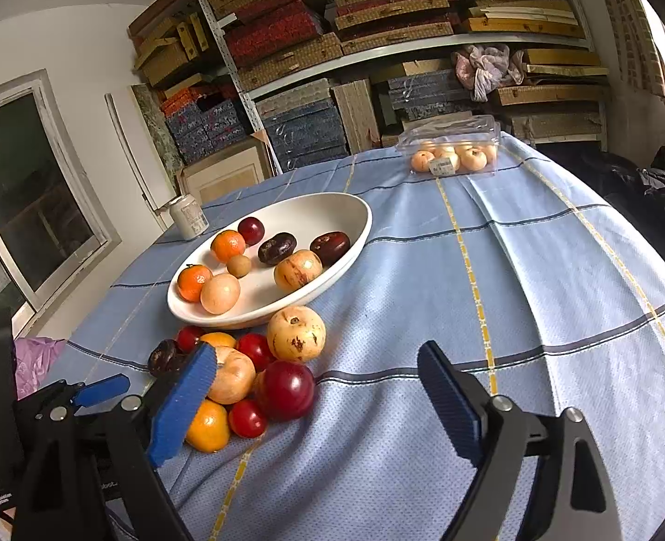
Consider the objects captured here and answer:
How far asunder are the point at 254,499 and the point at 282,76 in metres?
1.485

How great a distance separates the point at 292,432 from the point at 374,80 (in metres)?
1.495

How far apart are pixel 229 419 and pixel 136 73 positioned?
6.794 feet

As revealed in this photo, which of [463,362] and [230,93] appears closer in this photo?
[463,362]

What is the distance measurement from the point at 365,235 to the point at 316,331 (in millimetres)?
107

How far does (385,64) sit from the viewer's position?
1.128m

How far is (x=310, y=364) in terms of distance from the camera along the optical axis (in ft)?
0.672

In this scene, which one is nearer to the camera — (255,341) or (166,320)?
(255,341)

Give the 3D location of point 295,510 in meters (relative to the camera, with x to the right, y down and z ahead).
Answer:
(-0.018, 0.137, 0.118)

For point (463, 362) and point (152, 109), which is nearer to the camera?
point (463, 362)

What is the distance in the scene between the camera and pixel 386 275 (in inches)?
10.38

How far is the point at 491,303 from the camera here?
0.198 meters

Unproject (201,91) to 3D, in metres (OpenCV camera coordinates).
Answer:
(-0.806, -1.130, 1.393)

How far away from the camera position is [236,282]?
0.937 feet

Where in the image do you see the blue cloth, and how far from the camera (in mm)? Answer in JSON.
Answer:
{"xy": [528, 289], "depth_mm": 191}

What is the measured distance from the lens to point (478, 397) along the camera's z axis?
0.069 m

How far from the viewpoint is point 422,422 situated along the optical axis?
0.481 feet

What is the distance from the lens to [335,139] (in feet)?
4.377

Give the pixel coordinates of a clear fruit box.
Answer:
(452,149)
